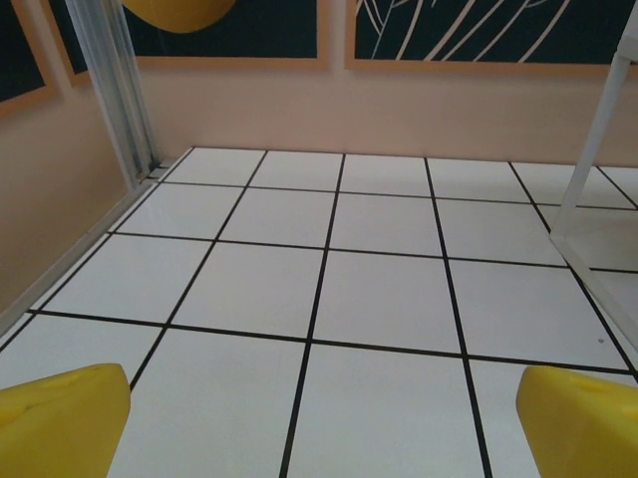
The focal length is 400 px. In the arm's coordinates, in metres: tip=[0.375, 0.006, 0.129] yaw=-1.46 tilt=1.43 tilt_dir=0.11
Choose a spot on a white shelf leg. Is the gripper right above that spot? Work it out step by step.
White shelf leg: pixel (593, 129)
Where the gripper would land: below the picture
Offset right in the picture ~ 0.206 m
Offset up in the picture ~ 0.231 m
Picture right, in the arm's axes = (cos(yaw), sin(yaw)) = (cos(-1.46), sin(-1.46)) = (0.111, -0.994)
Picture up, in the arm's axes = (-sin(yaw), cos(yaw)) = (0.994, 0.111)
Move = offset right * picture right + offset up * picture up = 0.206 * (0.111, -0.994) + 0.231 * (0.994, 0.111) = (0.252, -0.179) m
Goal = tip + move = (0.375, 0.006) + (0.252, -0.179) = (0.627, -0.173) m
Distance to move = sqrt(0.252**2 + (-0.179)**2) = 0.309 m
Lined up (within 0.02 m)? 0.309 >= 0.02, so no
